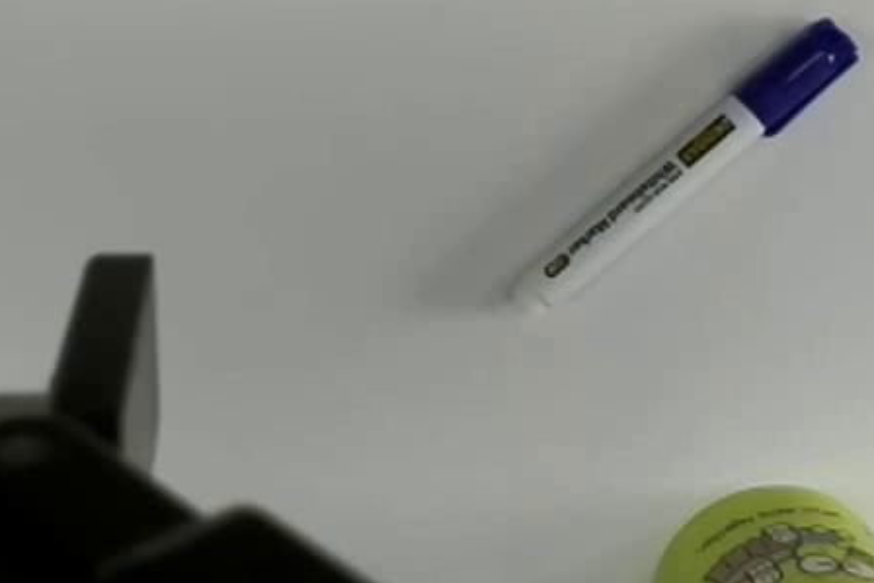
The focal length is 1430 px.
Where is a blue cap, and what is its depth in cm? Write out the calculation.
Pixel: (814, 59)
Opposite edges: (753, 114), (843, 33)
Size in pixels = √((843 - 753)² + (114 - 33)²) = 121 px
Actual size ≈ 3.7 cm
Distance from the camera = focal length · actual size / size in pixels = 1430 · 3.7 / 121 = 43.7 cm
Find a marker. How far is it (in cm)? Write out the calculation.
Pixel: (754, 112)
Opposite edges: (524, 307), (845, 34)
Size in pixels = √((845 - 524)² + (307 - 34)²) = 421 px
Actual size ≈ 13.2 cm
Distance from the camera = focal length · actual size / size in pixels = 1430 · 13.2 / 421 = 44.8 cm
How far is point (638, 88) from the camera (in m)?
0.461
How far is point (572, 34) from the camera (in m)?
0.457
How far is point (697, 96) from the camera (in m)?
0.461
